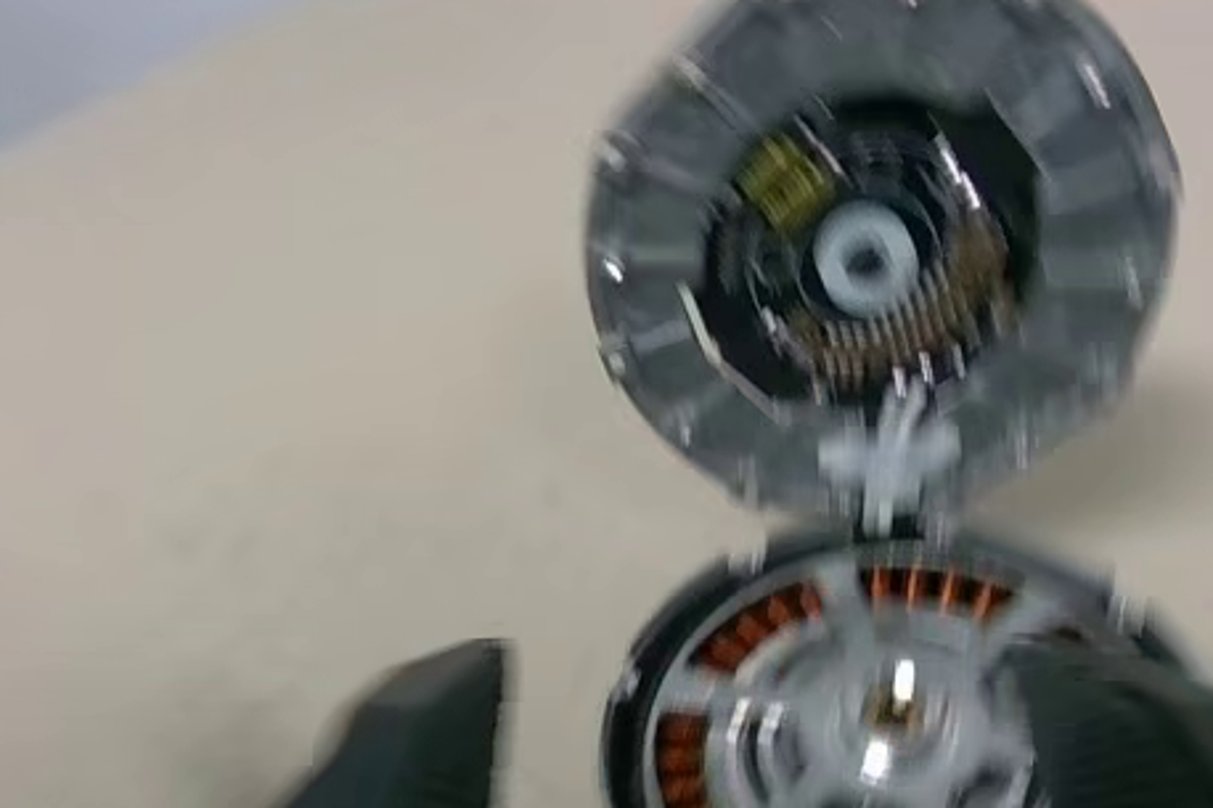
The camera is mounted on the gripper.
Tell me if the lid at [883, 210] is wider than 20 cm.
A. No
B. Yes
A.

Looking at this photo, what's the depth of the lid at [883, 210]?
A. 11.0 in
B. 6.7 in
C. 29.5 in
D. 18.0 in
B.

